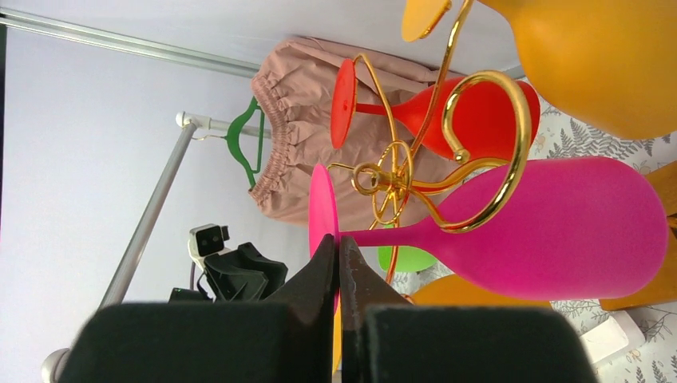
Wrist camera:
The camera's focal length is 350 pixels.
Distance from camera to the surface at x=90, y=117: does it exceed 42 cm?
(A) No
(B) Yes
B
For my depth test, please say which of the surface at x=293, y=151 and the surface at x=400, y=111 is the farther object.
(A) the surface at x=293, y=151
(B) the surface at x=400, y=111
A
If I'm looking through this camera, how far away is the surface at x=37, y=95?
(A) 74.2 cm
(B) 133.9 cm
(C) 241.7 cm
A
